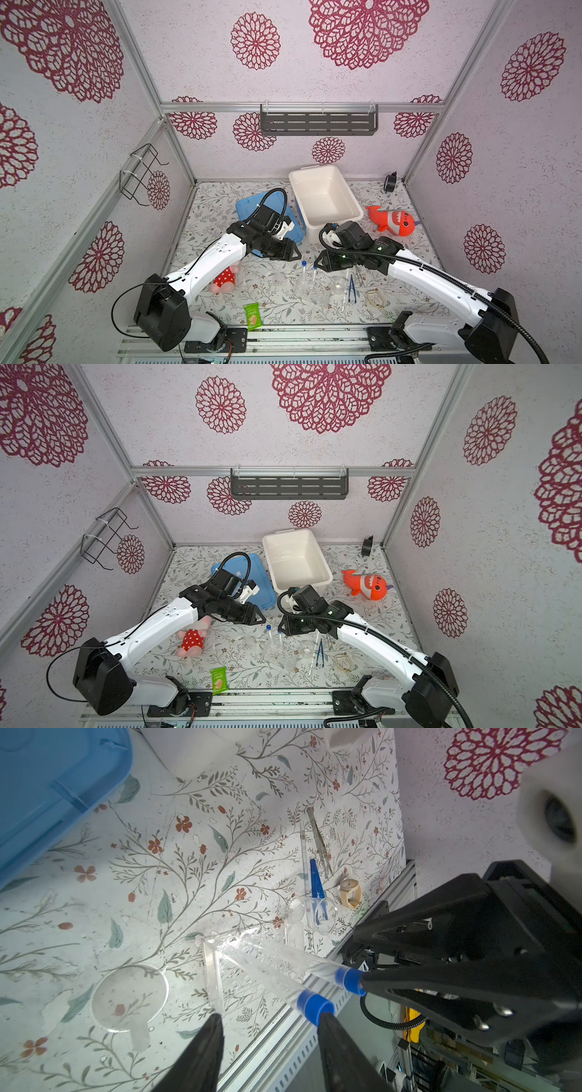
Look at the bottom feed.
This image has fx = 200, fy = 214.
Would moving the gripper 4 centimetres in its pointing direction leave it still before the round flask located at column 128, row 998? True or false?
True

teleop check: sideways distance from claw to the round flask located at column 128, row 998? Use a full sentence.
Compared with the fingertips, the round flask located at column 128, row 998 sits off to the side by 13.7 centimetres left.

